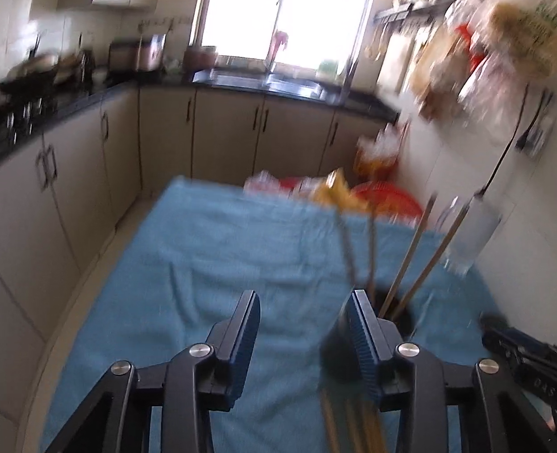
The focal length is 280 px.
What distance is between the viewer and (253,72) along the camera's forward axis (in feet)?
5.592

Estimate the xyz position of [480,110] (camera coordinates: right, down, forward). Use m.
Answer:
(0.533, -0.316, 0.539)

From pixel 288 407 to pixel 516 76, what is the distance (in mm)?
796

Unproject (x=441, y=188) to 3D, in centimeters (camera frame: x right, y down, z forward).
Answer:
(59.2, -14.0, 87.3)

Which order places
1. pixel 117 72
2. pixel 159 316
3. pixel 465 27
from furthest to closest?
pixel 117 72
pixel 465 27
pixel 159 316

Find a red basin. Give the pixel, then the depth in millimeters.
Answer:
[387, 201], 972 millimeters

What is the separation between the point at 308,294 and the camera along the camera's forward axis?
39.6 centimetres

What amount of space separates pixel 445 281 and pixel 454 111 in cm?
68.8

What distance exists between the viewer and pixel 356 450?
0.214 m

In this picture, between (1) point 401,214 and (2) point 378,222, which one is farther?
(1) point 401,214

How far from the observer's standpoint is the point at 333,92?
158.0 centimetres

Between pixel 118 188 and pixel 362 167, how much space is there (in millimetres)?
1310

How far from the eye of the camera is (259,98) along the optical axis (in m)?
1.308

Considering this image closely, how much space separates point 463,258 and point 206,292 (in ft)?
1.634

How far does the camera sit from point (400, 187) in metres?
1.201

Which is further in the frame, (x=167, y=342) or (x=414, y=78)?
(x=414, y=78)

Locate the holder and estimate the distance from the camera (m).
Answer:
(396, 313), 0.264 m

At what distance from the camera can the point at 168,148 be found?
58.64 inches

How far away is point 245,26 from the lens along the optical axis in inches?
61.97
